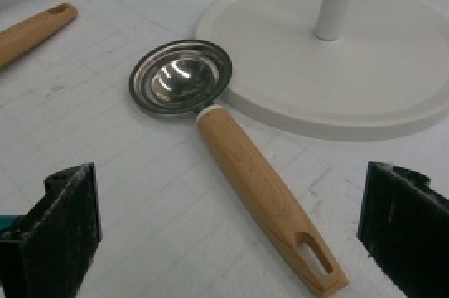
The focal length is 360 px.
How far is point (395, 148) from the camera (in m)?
0.220
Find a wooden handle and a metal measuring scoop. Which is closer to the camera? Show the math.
Wooden handle: pixel (274, 207), depth: about 17.8 cm
Metal measuring scoop: pixel (181, 75), depth: about 25.3 cm
Depths: 17.8 < 25.3
Answer: wooden handle
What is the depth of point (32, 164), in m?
0.221
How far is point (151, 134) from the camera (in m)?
0.233
